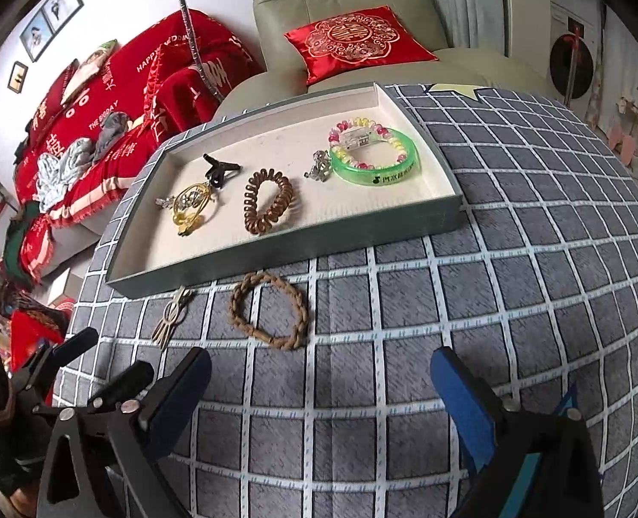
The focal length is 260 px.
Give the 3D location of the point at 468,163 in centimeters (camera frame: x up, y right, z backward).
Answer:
(8.8, 13.3, -19.8)

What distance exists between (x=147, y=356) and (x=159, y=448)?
14.4cm

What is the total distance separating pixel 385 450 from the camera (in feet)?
0.343

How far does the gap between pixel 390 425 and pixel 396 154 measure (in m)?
0.210

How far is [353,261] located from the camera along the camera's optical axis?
0.559 ft

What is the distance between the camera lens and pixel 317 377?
135mm

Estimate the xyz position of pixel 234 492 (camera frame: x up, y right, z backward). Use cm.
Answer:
(-13.7, -5.1, -10.3)

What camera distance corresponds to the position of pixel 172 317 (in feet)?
0.587

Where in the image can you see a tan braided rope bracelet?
(268, 309)

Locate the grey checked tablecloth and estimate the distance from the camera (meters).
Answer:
(498, 326), 0.123 meters

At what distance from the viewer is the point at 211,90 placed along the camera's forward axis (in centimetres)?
67.2

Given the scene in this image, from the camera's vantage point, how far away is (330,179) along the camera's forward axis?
21.4cm

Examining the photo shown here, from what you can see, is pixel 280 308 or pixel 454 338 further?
pixel 280 308

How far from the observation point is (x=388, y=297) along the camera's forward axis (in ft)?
0.497

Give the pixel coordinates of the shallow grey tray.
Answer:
(284, 253)

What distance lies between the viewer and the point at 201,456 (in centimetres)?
11.9

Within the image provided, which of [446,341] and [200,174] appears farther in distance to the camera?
[200,174]

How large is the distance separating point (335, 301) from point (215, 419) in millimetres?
108

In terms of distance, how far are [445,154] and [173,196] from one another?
295 mm

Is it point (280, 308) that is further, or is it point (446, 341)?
point (280, 308)
